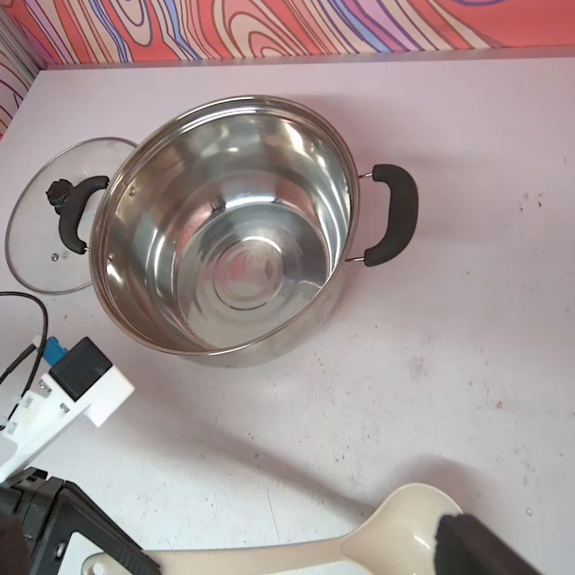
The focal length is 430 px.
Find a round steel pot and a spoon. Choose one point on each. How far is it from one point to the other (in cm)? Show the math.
Round steel pot: pixel (230, 204), depth ≈ 52.7 cm
Spoon: pixel (392, 544), depth ≈ 33.8 cm
Difference in the image plane ≈ 31.6 cm
Depth difference = 52.7 - 33.8 = 18.9 cm
Distance = sqrt(difference in the image plane^2 + depth difference^2) = sqrt(31.6^2 + 18.9^2) = 36.8 cm
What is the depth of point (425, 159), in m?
0.486
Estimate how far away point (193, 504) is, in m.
0.419
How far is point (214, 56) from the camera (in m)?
0.685
